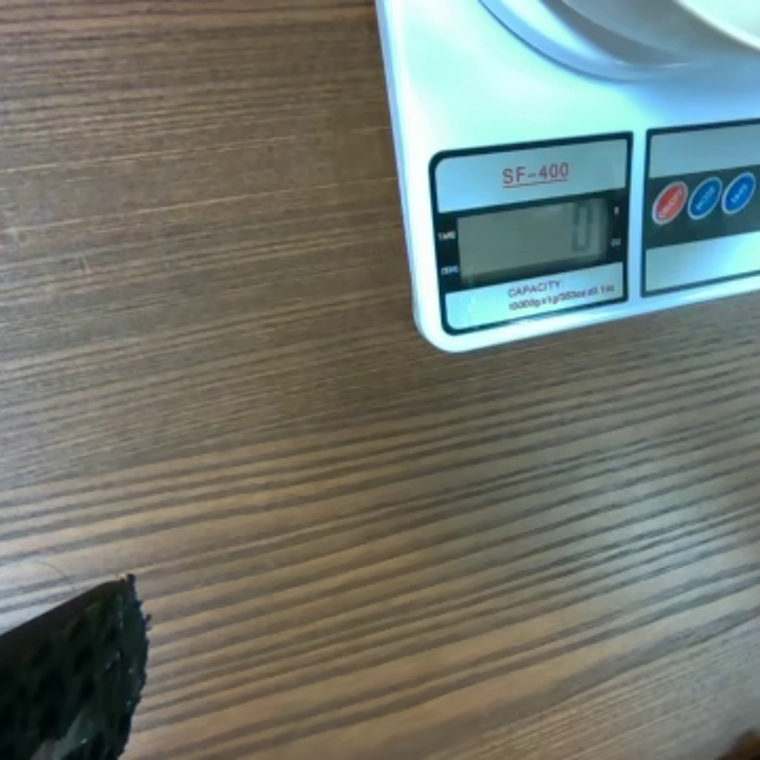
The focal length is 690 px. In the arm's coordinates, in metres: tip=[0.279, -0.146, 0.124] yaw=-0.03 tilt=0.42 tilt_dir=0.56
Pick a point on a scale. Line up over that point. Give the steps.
Scale: pixel (606, 155)
Where the gripper would land: (327, 394)
Error right in the image ≈ 0.086 m
Error up in the image ≈ 0.076 m
Image right, in the arm's axes = (cos(yaw), sin(yaw)) = (cos(-0.03), sin(-0.03)) = (1.000, -0.030)
Image up, in the arm's axes = (-sin(yaw), cos(yaw)) = (0.030, 1.000)
Move = error right * image right + error up * image up = 0.086 * (1.000, -0.030) + 0.076 * (0.030, 1.000) = (0.088, 0.073) m
Target = tip + move = (0.279, -0.146) + (0.088, 0.073) = (0.367, -0.073) m
Length of the move = sqrt(0.088^2 + 0.073^2) = 0.114 m
Lined up already (within 0.02 m)? 0.114 >= 0.02, so no
